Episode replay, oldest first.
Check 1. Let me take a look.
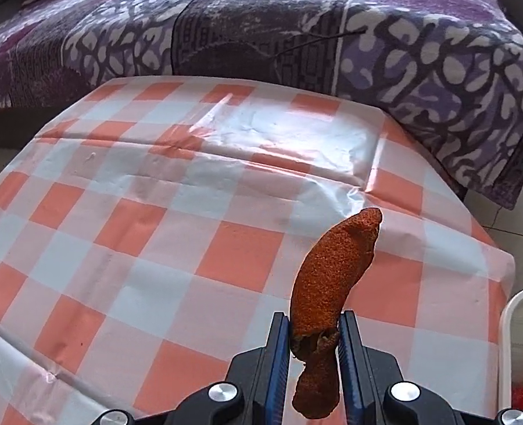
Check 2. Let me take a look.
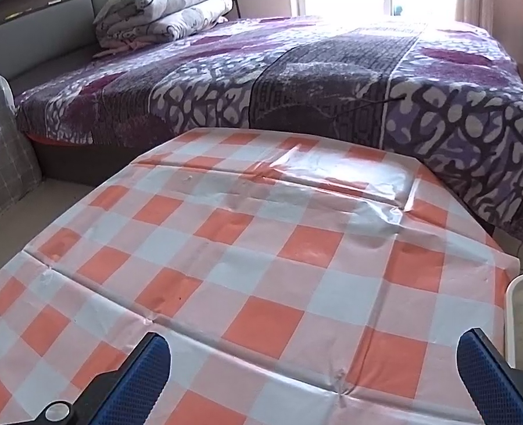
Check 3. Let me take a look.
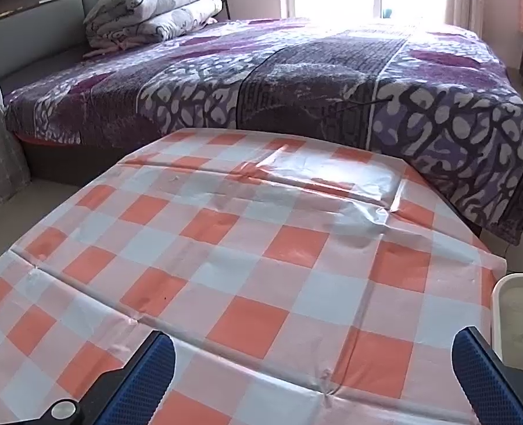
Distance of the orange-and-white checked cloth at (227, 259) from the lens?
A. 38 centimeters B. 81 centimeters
A.
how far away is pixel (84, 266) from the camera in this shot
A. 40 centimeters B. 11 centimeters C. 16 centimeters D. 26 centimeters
A.
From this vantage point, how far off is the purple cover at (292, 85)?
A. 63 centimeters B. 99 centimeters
A.
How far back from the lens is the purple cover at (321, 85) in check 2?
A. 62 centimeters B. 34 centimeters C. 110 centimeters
A.
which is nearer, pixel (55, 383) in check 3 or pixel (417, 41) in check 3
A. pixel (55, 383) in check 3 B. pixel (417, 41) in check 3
A.
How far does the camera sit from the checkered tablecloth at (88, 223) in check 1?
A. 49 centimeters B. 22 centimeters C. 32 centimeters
C.
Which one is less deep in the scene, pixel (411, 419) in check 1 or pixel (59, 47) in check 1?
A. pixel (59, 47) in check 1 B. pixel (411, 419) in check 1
B.
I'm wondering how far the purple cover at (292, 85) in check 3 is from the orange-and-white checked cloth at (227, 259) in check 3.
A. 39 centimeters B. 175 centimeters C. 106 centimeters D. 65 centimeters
A.
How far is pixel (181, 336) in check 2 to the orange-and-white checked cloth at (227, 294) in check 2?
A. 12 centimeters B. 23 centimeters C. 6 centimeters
C.
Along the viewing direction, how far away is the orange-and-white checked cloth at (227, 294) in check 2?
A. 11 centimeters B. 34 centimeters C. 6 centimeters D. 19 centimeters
B.
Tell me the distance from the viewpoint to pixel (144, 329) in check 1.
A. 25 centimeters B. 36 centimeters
A.
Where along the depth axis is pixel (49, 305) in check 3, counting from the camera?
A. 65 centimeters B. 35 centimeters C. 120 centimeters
B.
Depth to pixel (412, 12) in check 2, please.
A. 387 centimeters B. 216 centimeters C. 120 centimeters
B.
